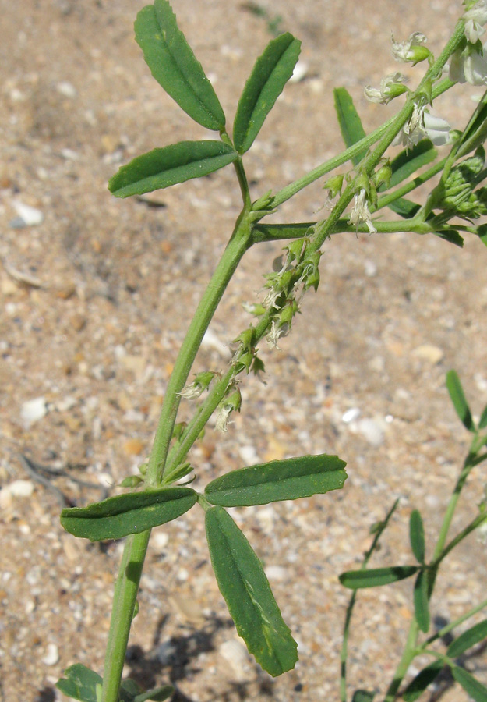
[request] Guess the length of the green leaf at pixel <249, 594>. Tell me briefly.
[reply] close to 21 mm
